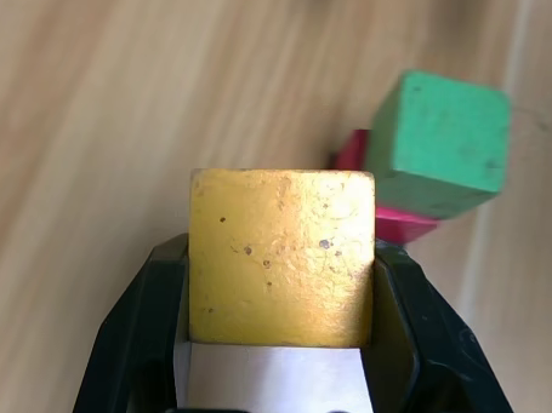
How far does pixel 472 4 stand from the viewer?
0.936 ft

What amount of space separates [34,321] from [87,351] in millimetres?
29

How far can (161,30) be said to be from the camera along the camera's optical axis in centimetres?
26.2

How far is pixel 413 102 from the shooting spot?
0.581ft

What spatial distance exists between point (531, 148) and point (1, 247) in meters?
0.272

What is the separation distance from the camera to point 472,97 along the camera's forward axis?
180 millimetres

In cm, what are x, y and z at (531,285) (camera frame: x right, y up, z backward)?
(12.4, -3.9, -23.9)

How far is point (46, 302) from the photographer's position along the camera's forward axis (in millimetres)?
214

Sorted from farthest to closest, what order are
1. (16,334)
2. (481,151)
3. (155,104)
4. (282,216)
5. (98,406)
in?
(155,104)
(16,334)
(481,151)
(282,216)
(98,406)

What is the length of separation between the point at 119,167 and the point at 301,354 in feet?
0.417

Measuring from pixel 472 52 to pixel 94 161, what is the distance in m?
0.212

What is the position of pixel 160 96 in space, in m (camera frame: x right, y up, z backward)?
(-0.061, 0.057, -0.251)

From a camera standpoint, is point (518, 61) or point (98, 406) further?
point (518, 61)

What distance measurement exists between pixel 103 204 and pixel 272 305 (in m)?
0.154

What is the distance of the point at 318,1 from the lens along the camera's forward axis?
10.91 inches

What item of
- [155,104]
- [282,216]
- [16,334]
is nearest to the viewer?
[282,216]

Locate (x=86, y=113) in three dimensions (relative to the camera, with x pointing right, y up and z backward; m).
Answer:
(-0.098, 0.048, -0.244)

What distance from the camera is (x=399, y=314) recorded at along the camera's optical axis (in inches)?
3.51

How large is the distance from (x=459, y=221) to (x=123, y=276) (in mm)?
168

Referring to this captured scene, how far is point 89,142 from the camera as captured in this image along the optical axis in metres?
0.239

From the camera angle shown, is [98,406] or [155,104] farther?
[155,104]

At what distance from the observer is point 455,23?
0.921 feet

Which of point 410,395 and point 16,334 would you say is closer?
point 410,395
